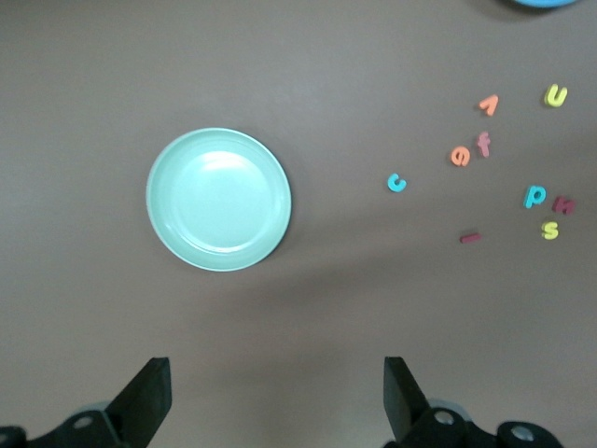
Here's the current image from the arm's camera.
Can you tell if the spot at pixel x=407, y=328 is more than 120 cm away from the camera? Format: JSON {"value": false}
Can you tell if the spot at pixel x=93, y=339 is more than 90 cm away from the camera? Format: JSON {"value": false}
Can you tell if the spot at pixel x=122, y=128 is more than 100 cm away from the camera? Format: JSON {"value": false}
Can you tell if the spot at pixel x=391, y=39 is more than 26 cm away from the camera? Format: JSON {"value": true}
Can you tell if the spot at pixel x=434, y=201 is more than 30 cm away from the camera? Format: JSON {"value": true}
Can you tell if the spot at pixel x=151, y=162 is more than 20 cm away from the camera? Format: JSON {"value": true}
